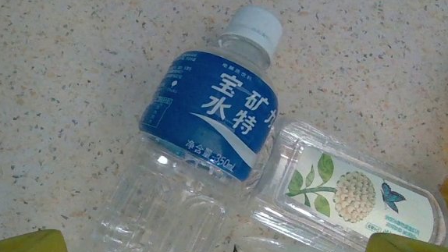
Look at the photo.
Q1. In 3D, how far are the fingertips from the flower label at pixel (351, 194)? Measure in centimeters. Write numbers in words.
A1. nine centimetres

